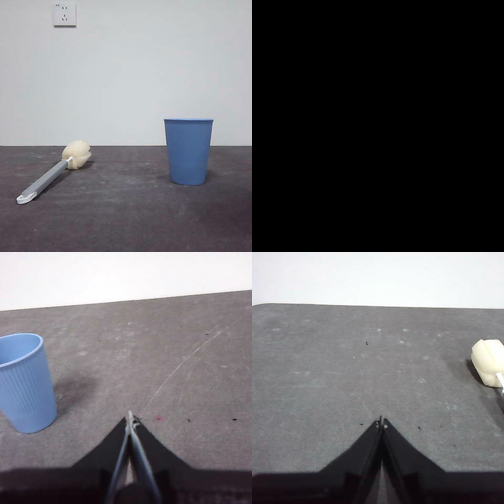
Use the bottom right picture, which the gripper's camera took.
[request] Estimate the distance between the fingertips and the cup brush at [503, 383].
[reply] 28 centimeters
